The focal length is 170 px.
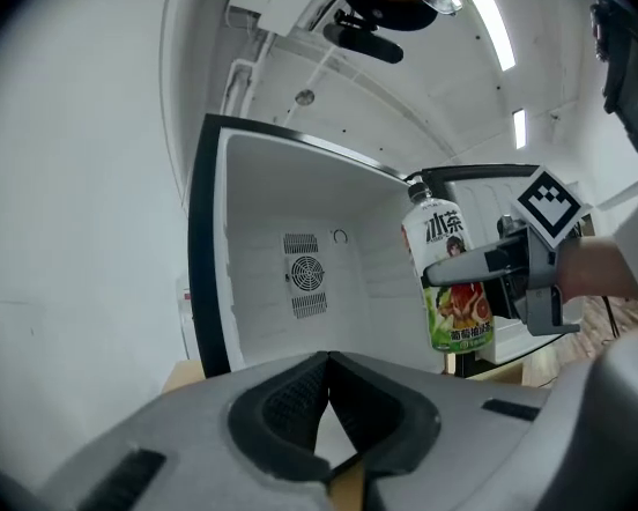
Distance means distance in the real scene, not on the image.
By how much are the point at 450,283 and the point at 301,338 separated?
0.32 m

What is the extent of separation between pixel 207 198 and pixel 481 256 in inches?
9.99

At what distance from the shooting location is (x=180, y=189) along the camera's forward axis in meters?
1.60

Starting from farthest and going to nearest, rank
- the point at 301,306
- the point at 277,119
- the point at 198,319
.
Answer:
the point at 277,119
the point at 301,306
the point at 198,319

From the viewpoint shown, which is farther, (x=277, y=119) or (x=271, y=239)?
(x=277, y=119)

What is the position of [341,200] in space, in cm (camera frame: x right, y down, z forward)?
(4.6, -11.4, 35.3)

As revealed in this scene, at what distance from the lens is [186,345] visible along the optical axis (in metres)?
1.21

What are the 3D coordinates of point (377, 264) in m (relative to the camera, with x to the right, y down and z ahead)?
(0.153, 0.022, 0.443)

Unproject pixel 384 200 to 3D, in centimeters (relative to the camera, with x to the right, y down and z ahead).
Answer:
(14.7, -12.7, 37.6)

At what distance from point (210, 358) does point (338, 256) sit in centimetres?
38.5

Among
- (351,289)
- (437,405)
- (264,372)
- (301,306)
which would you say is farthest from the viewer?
(351,289)

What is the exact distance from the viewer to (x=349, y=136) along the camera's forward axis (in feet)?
9.91

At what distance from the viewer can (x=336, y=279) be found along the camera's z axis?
1.471 feet

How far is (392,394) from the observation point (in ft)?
0.18

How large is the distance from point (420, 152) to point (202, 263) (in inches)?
186.97

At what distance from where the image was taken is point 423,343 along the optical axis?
0.33 m

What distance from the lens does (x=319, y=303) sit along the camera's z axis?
408 mm

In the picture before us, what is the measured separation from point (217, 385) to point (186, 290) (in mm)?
1707

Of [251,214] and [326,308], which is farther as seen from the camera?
[326,308]

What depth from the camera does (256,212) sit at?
33.1 cm

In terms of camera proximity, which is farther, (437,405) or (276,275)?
(276,275)

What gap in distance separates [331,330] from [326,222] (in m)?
0.28

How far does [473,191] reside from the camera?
29.1 cm
